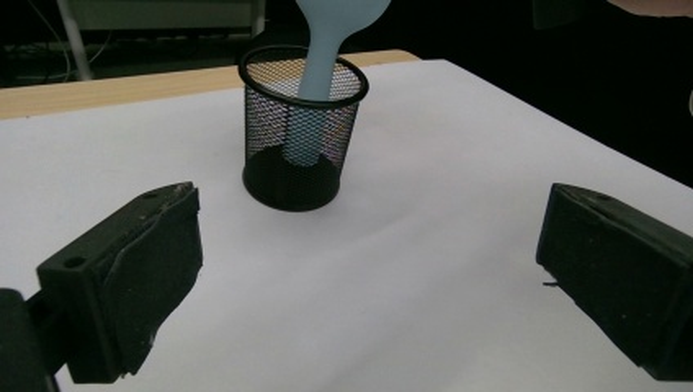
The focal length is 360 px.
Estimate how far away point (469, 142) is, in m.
0.426
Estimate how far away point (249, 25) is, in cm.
170.0
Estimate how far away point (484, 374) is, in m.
0.212
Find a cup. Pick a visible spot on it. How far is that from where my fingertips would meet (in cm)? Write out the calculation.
Where the fingertips would meet: pixel (378, 202), depth ≈ 11.2 cm
Cup: pixel (299, 128), depth ≈ 23.1 cm
Forward = object depth - fingertip depth = 23.1 - 11.2 = 11.9 cm
Right of the fingertips ≈ -4.0 cm
Down from the fingertips ≈ -4.6 cm
Distance = √(forward² + right² + down²) = √(11.9² + (-4.0)² + (-4.6)²) = 13.4 cm
